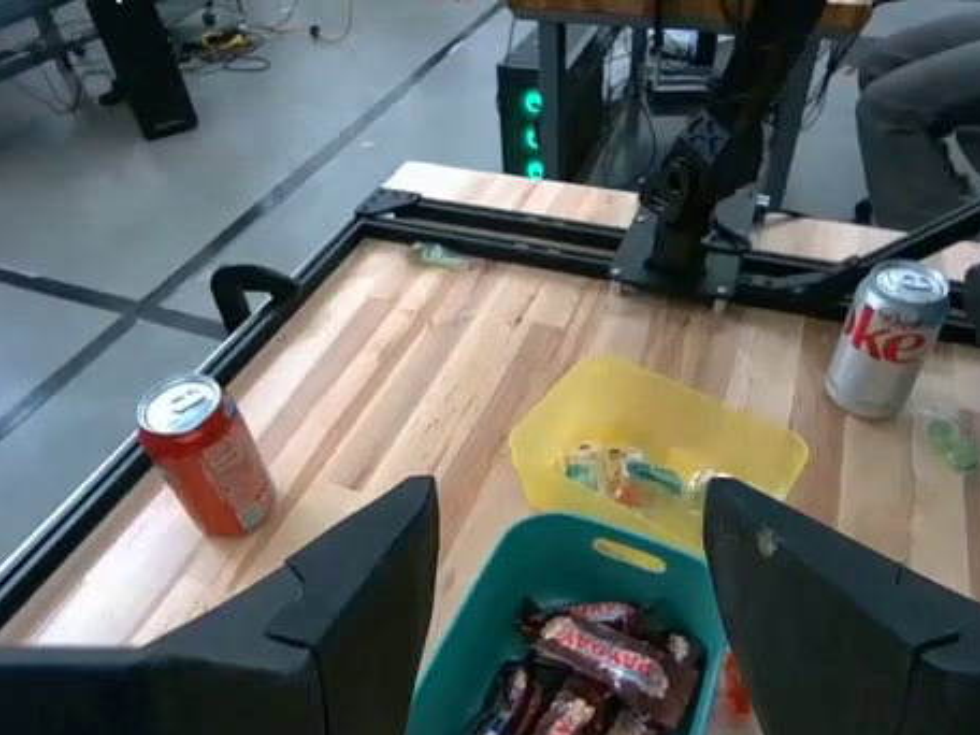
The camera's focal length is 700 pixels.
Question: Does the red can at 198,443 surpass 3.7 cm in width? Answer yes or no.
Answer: Yes.

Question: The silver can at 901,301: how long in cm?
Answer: 12.8 cm.

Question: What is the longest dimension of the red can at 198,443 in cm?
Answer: 12.8 cm.

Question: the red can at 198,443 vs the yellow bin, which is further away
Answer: The yellow bin.

